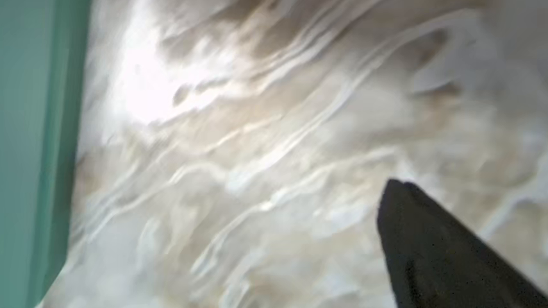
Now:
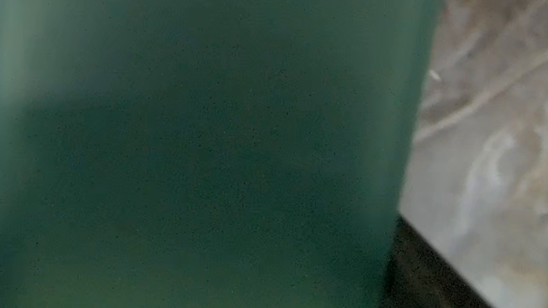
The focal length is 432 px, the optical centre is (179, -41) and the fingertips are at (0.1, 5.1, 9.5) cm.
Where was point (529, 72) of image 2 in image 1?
[162, 190]
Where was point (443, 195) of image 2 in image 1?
[127, 248]
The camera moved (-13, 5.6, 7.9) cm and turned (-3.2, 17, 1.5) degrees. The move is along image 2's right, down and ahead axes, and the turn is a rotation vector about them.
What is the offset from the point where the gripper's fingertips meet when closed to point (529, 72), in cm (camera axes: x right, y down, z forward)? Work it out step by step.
In image 1: (162, 190)
Lens distortion: small
With the camera's turn undone = (162, 190) rotated by (3.2, -17, -1.5) degrees = (37, 173)
Disparity in x = 37 - 529 = -492 px
Pixels from centre = 37 - 179 = -142 px
Depth = (focal length * move right - pixels from centre * move ahead) / disparity = (432 * (-13) - (-142) * 7.9) / (-492) = (-5616 - (-1121.8)) / (-492) = -4494.2 / (-492) = 9.1 cm
Right of the camera ≈ 7.4 cm
Down from the camera ≈ 2.2 cm
From the fingertips = (right, down, depth) - fingertips = (7.4, 2.2, 9.1) - (0.1, 5.1, 9.5) = (7.3, -2.9, -0.4) cm
If I closed now, would that point be between the fingertips? no
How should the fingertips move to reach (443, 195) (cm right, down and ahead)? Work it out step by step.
In image 1: (127, 248)
Lens distortion: small
With the camera's turn undone = (127, 248) rotated by (3.2, -17, -1.5) degrees = (1, 239)
Disparity in x = 1 - 443 = -442 px
Pixels from centre = 1 - 179 = -178 px
Depth = (focal length * move right - pixels from centre * move ahead) / disparity = (432 * (-13) - (-178) * 7.9) / (-442) = (-5616 - (-1406.2)) / (-442) = -4209.8 / (-442) = 9.5 cm
Right of the camera ≈ 5.8 cm
Down from the camera ≈ 4.9 cm
From the fingertips = (right, down, depth) - fingertips = (5.8, 4.9, 9.5) - (0.1, 5.1, 9.5) = (5.7, -0.2, 0.0) cm
If I closed now, would that point be between the fingertips? no
